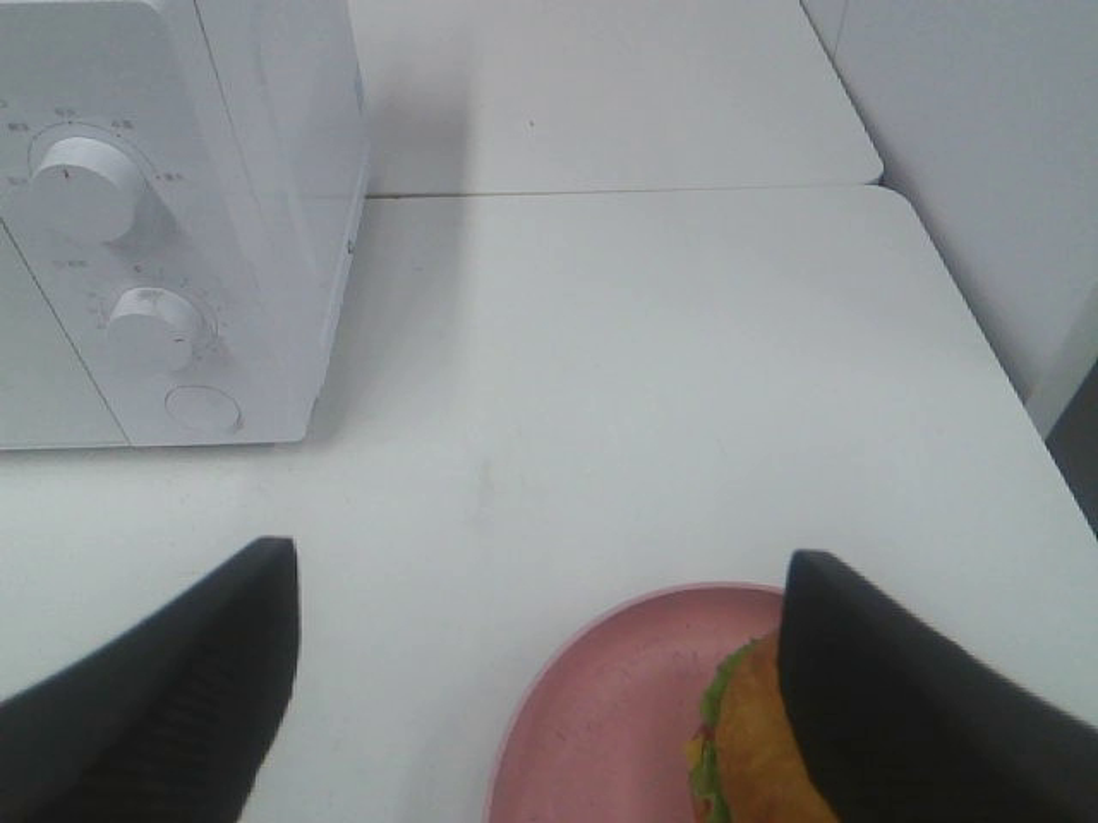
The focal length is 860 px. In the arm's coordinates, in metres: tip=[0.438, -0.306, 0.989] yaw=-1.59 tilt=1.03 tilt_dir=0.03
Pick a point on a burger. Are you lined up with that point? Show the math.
Burger: at (748, 748)
Spot straight below the gripper: below the picture
Gap right in the picture ≈ 0.050 m
Gap up in the picture ≈ 0.036 m
Picture right, in the arm's axes = (cos(yaw), sin(yaw)) = (cos(-1.59), sin(-1.59)) = (-0.019, -1.000)
Picture up, in the arm's axes = (-sin(yaw), cos(yaw)) = (1.000, -0.019)
Move = gap right × picture right + gap up × picture up = 0.050 × (-0.019, -1.000) + 0.036 × (1.000, -0.019) = (0.035, -0.051) m
Target = tip + move = (0.438, -0.306) + (0.035, -0.051) = (0.473, -0.357) m
Distance to move = √(0.035² + (-0.051)²) = 0.062 m
Lined up (within 0.02 m)? 0.062 ≥ 0.02, so no
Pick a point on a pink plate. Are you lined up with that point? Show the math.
Pink plate: at (591, 710)
Spot straight below the gripper: below the picture
Gap right in the picture ≈ 0.001 m
Gap up in the picture ≈ 0.070 m
Picture right, in the arm's axes = (cos(yaw), sin(yaw)) = (cos(-1.59), sin(-1.59)) = (-0.019, -1.000)
Picture up, in the arm's axes = (-sin(yaw), cos(yaw)) = (1.000, -0.019)
Move = gap right × picture right + gap up × picture up = 0.001 × (-0.019, -1.000) + 0.070 × (1.000, -0.019) = (0.070, -0.002) m
Target = tip + move = (0.438, -0.306) + (0.070, -0.002) = (0.508, -0.308) m
Distance to move = √(0.070² + (-0.002)²) = 0.070 m
Lined up (within 0.02 m)? 0.070 ≥ 0.02, so no
